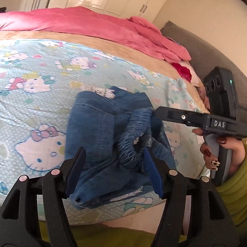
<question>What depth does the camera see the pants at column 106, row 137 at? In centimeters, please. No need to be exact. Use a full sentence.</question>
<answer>From the lens, the pants at column 106, row 137 is about 16 centimeters away.</answer>
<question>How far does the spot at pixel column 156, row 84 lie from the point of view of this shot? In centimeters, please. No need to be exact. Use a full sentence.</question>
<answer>The range from the camera to the spot at pixel column 156, row 84 is 47 centimeters.</answer>
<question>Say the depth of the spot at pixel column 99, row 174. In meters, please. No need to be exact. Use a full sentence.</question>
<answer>The distance from the camera to the spot at pixel column 99, row 174 is 0.13 meters.</answer>
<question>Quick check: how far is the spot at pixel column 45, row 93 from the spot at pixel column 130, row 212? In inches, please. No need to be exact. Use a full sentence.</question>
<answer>The distance separating the spot at pixel column 45, row 93 and the spot at pixel column 130, row 212 is roughly 11 inches.</answer>
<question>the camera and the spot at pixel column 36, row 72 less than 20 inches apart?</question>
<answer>Yes.</answer>
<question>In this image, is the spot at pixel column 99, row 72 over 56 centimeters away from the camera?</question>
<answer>No.</answer>
